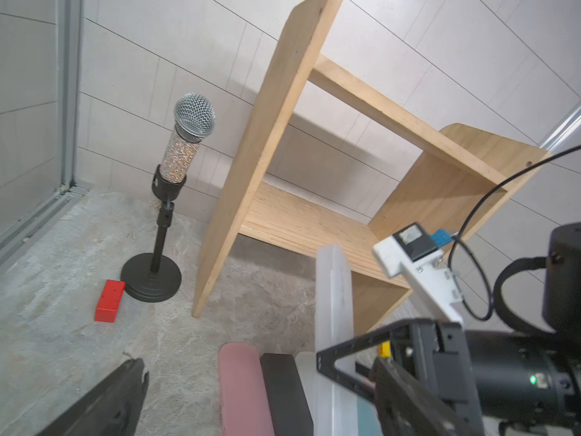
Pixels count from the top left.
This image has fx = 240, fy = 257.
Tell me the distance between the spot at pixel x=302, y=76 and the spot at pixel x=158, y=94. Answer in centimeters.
42.5 centimeters

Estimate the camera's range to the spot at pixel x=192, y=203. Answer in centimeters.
66.8 centimeters

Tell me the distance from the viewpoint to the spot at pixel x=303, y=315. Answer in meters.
0.567 meters

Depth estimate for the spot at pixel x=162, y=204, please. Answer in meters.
0.375 meters

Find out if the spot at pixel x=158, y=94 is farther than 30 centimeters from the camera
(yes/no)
Yes

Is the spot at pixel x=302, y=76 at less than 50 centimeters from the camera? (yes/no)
Yes

